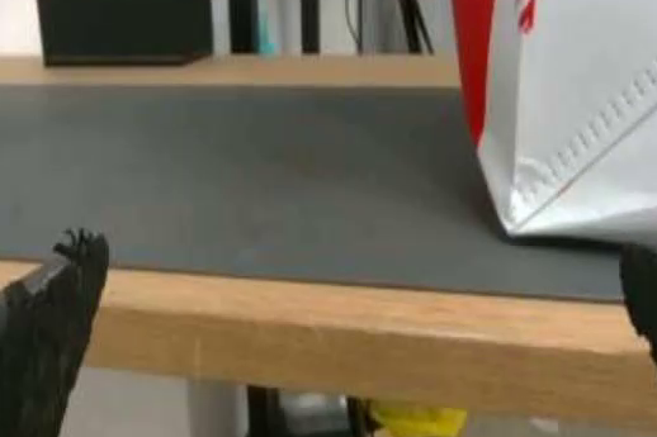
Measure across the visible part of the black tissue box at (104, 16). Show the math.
Real size ≈ 22.3 cm
Opposite edges: (39, 20), (211, 11)
Size in the image = sqrt((211 - 39)^2 + (20 - 11)^2) = 172 px
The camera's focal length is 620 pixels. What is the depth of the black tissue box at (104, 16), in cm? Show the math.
Distance from the camera = focal length * real size / size in the image = 620 * 22.3 / 172 = 80.4 cm
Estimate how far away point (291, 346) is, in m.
0.220
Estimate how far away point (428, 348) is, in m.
0.207
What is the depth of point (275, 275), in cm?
24.4
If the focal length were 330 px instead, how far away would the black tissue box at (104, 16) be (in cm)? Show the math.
Distance from the camera = focal length * real size / size in the image = 330 * 22.3 / 172 = 42.8 cm
